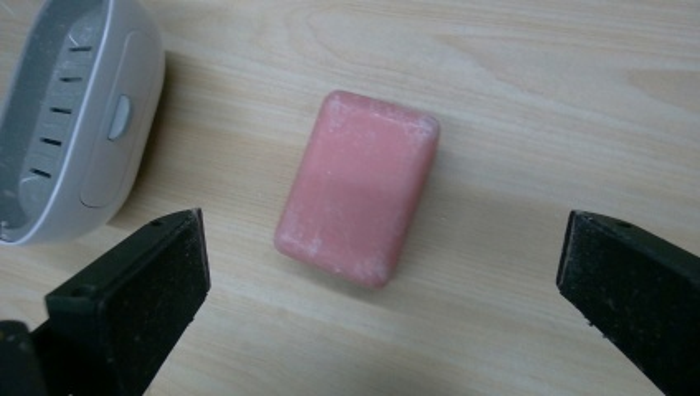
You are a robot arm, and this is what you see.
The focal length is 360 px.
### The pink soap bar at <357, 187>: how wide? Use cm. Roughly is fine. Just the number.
5

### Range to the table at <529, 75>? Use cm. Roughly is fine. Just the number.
17

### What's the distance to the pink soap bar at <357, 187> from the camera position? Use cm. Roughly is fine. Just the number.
15

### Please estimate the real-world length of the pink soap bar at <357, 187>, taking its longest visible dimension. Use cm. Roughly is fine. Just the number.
7

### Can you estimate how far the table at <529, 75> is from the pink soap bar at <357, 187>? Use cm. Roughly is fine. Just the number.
10

